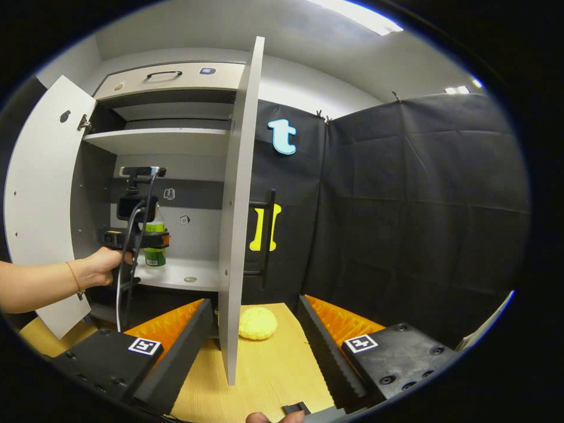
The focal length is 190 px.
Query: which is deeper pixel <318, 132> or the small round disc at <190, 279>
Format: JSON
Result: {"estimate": "pixel <318, 132>"}
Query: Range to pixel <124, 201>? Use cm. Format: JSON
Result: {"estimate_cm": 26.8}
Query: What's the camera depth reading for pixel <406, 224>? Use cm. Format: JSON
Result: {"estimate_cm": 70.6}
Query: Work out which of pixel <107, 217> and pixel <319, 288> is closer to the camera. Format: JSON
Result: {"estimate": "pixel <107, 217>"}
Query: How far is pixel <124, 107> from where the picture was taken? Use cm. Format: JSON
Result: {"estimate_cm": 38.1}
